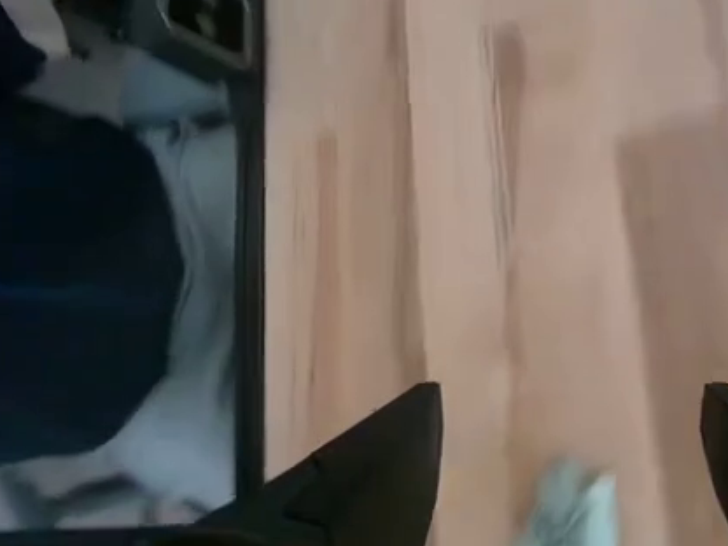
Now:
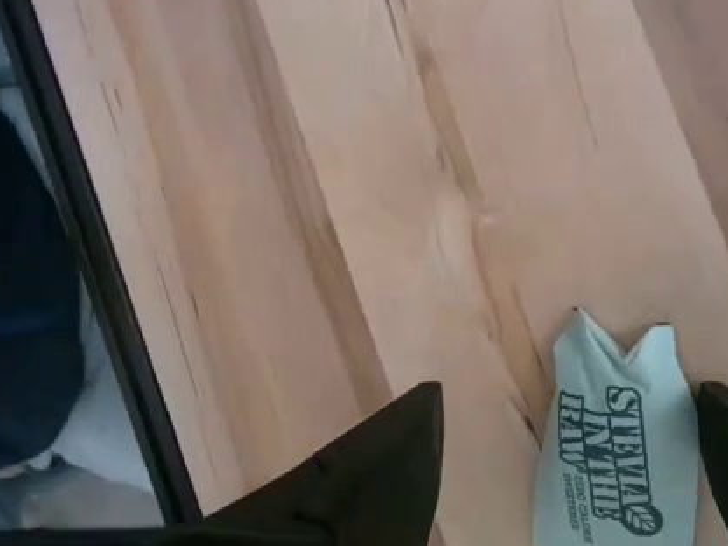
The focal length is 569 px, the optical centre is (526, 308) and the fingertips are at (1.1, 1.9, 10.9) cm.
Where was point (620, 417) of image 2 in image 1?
[571, 527]
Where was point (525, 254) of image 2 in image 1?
[542, 414]
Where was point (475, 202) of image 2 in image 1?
[520, 371]
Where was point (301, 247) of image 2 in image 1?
[400, 368]
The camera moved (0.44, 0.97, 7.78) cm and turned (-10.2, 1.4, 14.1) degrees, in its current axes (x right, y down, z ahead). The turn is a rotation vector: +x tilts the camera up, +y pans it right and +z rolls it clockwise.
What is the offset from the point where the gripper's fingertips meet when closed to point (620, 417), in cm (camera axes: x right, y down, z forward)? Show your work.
Same point in image 1: (571, 527)
Lens distortion: small
With the camera's turn undone = (571, 527) rotated by (10.2, -1.4, -14.1) degrees = (593, 403)
Disparity in x = 593 - 620 = -27 px
Pixels from centre = 593 - 526 = 67 px
Depth = (focal length * move right - pixels from centre * move ahead) / disparity = (569 * 0.44 - 67 * 7.78) / (-27) = (250.36 - 521.26) / (-27) = -270.9 / (-27) = 10.0 cm
Right of the camera = (x - centre x) * depth / focal length = (620 - 526) * 10.0 / 569 = 1.7 cm
Down from the camera = (y - centre y) * depth / focal length = (417 - 308) * 10.0 / 569 = 1.9 cm
From the fingertips = (right, down, depth) - fingertips = (1.7, 1.9, 10.0) - (1.1, 1.9, 10.9) = (0.6, 0.0, -0.9) cm
Is that point where the fingertips would close? yes
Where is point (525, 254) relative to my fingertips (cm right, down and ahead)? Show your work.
Same point in image 1: (542, 414)
Lens distortion: small
With the camera's turn undone = (542, 414) rotated by (10.2, -1.4, -14.1) degrees = (541, 307)
Disparity in y = 307 - 254 = 53 px
Pixels from centre = 307 - 308 = -1 px
Depth = (focal length * move down - pixels from centre * move ahead) / disparity = (569 * 0.97 - (-1) * 7.78) / 53 = (551.93 - (-7.78)) / 53 = 559.71 / 53 = 10.6 cm
Right of the camera = (x - centre x) * depth / focal length = (525 - 526) * 10.6 / 569 = 0.0 cm
Down from the camera = (y - centre y) * depth / focal length = (254 - 308) * 10.6 / 569 = -1.0 cm
From the fingertips = (right, down, depth) - fingertips = (0.0, -1.0, 10.6) - (1.1, 1.9, 10.9) = (-1.1, -2.9, -0.3) cm
Is that point where the fingertips would close? no
